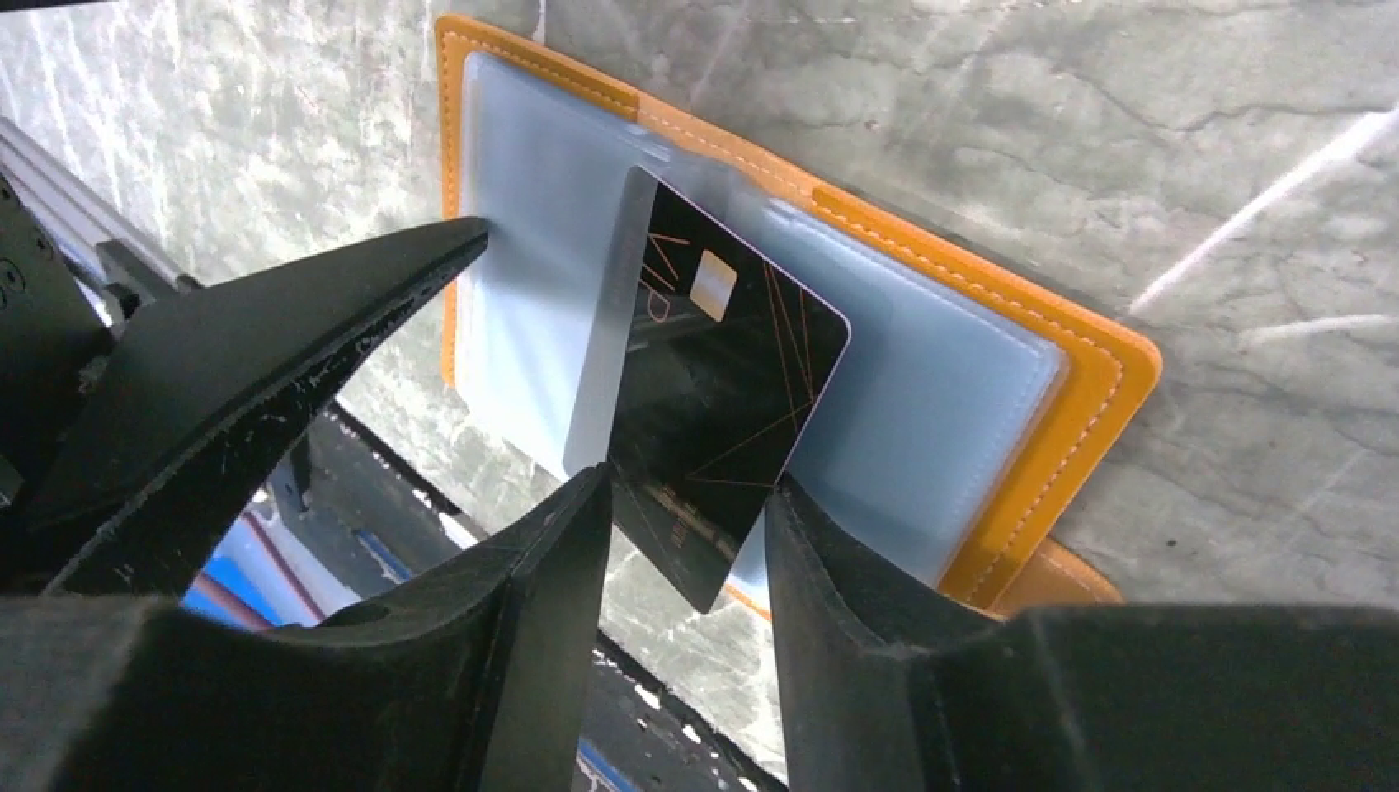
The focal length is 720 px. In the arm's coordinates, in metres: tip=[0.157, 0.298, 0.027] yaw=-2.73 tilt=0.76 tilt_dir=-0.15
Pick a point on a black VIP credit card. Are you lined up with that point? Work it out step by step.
Black VIP credit card: at (726, 363)
Where the gripper would land if it went straight down: (692, 477)
Offset right in the image ≈ 0.008 m
Offset up in the image ≈ 0.027 m
Image right, in the arm's axes = (cos(yaw), sin(yaw)) = (cos(-2.73), sin(-2.73)) = (-0.916, -0.400)
Image up, in the arm's axes = (-sin(yaw), cos(yaw)) = (0.400, -0.916)
Move = offset right · image right + offset up · image up = 0.008 · (-0.916, -0.400) + 0.027 · (0.400, -0.916) = (0.003, -0.028) m
New position = tip + move = (0.157, 0.298) + (0.003, -0.028) = (0.160, 0.270) m
Distance to move = √(0.003² + (-0.028)²) = 0.028 m
Lined up (within 0.02 m)? 0.028 ≥ 0.02, so no
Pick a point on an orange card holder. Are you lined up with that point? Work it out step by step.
Orange card holder: at (1081, 421)
Where the gripper would land if it went straight down: (692, 477)
Offset right in the image ≈ 0.067 m
Offset up in the image ≈ 0.031 m
Image right, in the arm's axes = (cos(yaw), sin(yaw)) = (cos(-2.73), sin(-2.73)) = (-0.916, -0.400)
Image up, in the arm's axes = (-sin(yaw), cos(yaw)) = (0.400, -0.916)
Move = offset right · image right + offset up · image up = 0.067 · (-0.916, -0.400) + 0.031 · (0.400, -0.916) = (-0.049, -0.055) m
New position = tip + move = (0.157, 0.298) + (-0.049, -0.055) = (0.108, 0.243) m
Distance to move = √((-0.049)² + (-0.055)²) = 0.074 m
Lined up (within 0.02 m)? 0.074 ≥ 0.02, so no
